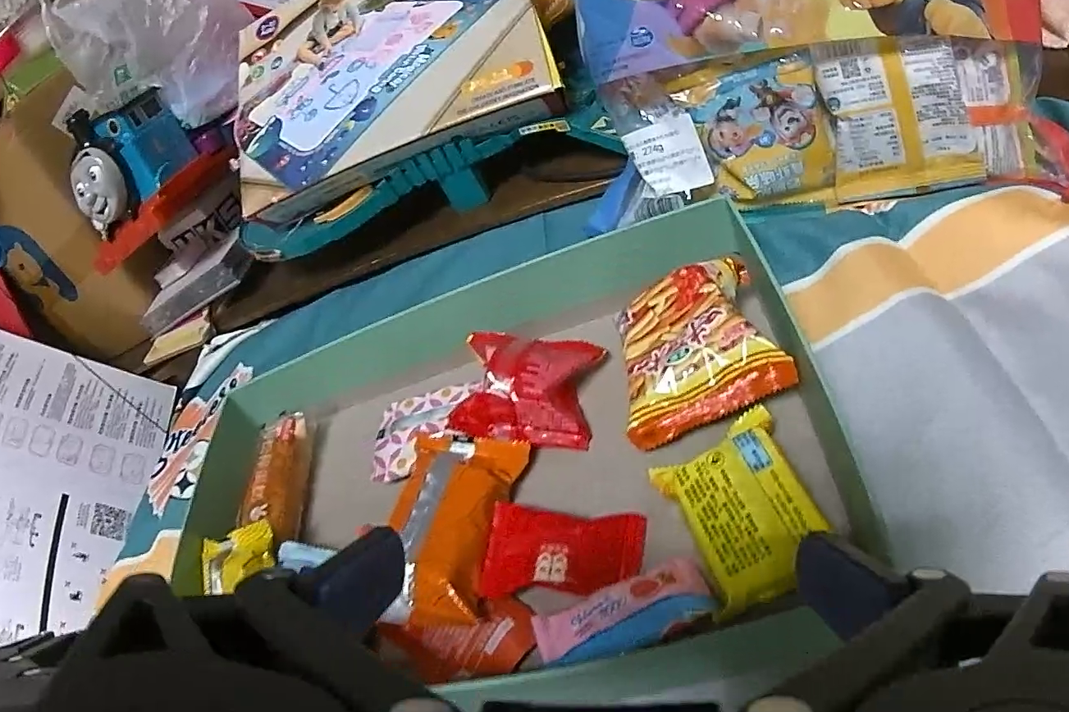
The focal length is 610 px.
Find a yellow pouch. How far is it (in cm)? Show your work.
Pixel: (750, 514)
Endpoints: (695, 538), (800, 483)
Span in the image = √((800 − 695)² + (538 − 483)²) = 119 px
Actual span ≈ 5.0 cm
Distance = focal length × actual span ÷ span in the image = 610 × 5.0 ÷ 119 = 25.6 cm
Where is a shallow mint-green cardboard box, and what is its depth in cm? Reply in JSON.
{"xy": [728, 666], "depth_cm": 21.0}
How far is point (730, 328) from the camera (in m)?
0.283
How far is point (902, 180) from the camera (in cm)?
35.6
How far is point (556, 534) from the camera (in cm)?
27.2
